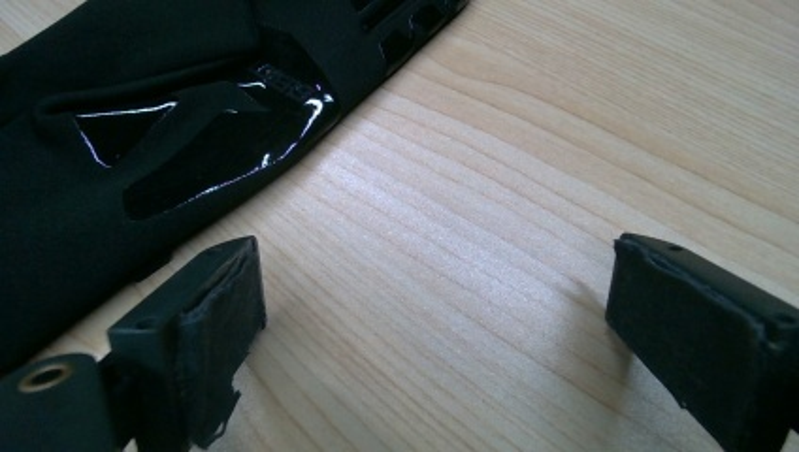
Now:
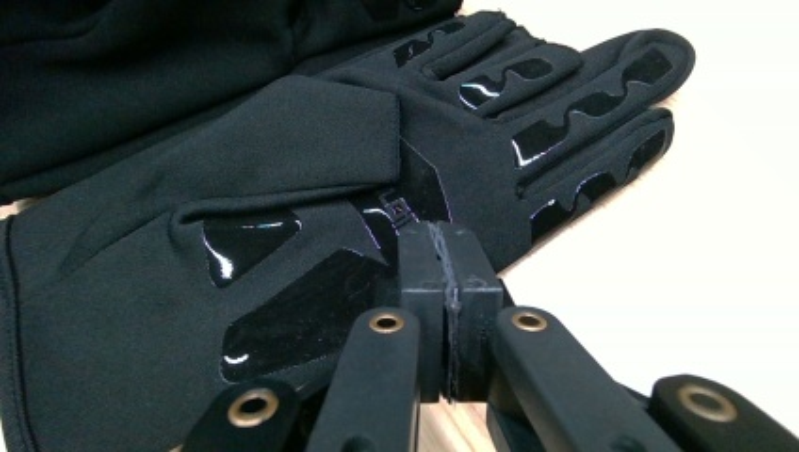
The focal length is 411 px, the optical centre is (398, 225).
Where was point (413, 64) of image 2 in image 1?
out of view
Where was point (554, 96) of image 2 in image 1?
out of view
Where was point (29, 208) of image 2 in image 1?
out of view
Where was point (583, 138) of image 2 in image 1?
out of view
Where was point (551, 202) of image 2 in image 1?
moved
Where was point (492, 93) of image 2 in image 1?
out of view
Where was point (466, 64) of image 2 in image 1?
out of view
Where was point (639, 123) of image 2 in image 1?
out of view
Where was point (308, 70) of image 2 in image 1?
out of view
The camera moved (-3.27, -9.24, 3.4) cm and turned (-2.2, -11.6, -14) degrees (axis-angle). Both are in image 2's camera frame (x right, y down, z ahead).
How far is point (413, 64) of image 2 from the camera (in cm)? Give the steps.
In image 1: out of view, so can't triangulate
Estimated depth ≈ 14.7 cm
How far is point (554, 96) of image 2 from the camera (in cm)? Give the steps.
In image 1: out of view, so can't triangulate
Estimated depth ≈ 13.4 cm
